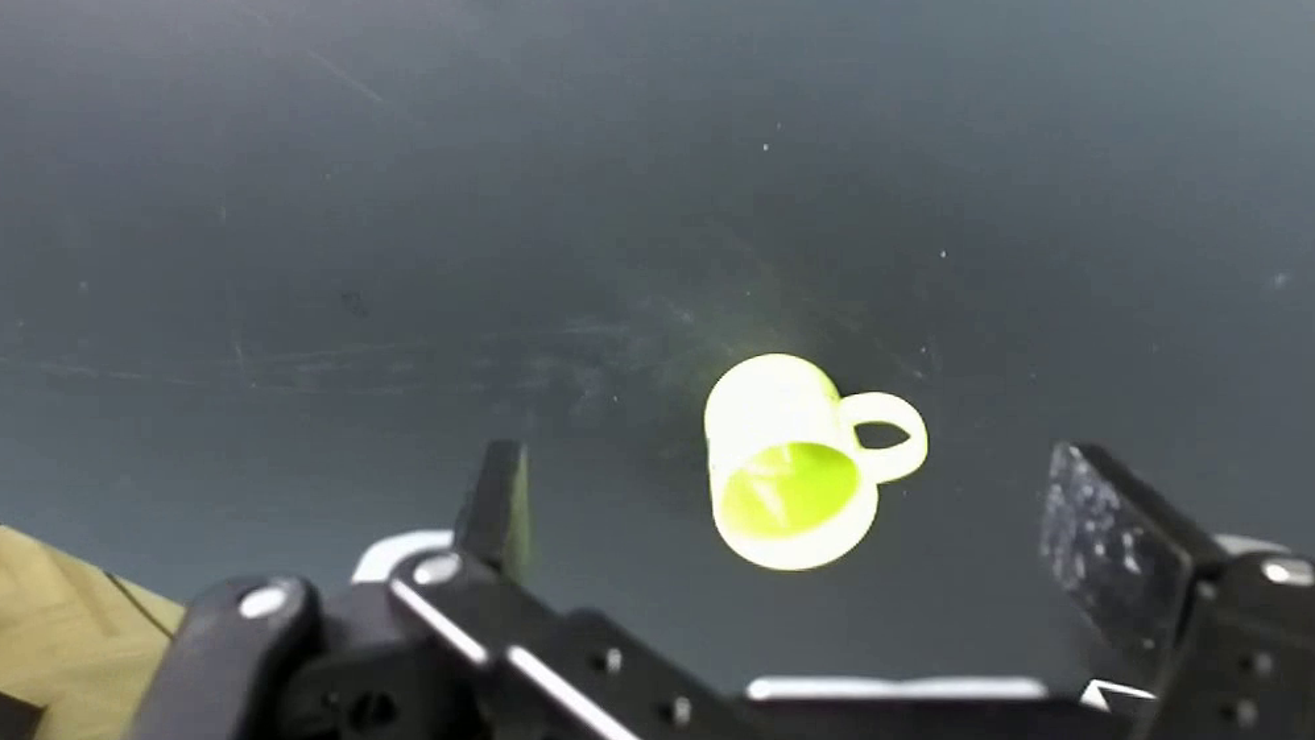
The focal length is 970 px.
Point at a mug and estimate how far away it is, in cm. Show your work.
Pixel: (795, 474)
Edges: (706, 433), (878, 500)
Size in pixels = √((878 - 706)² + (500 - 433)²) = 185 px
True size ≈ 10.2 cm
Distance = focal length × true size / size in pixels = 970 × 10.2 / 185 = 53.5 cm
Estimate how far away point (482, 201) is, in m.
0.55
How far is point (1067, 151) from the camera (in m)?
0.53
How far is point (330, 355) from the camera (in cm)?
59.5
